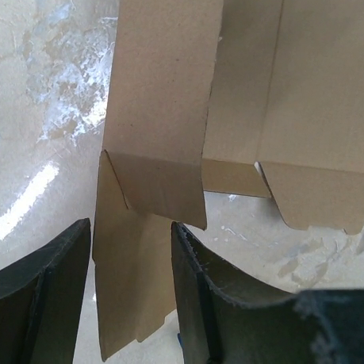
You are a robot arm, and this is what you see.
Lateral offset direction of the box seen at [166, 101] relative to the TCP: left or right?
right
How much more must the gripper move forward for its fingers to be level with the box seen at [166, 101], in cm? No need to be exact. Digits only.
2
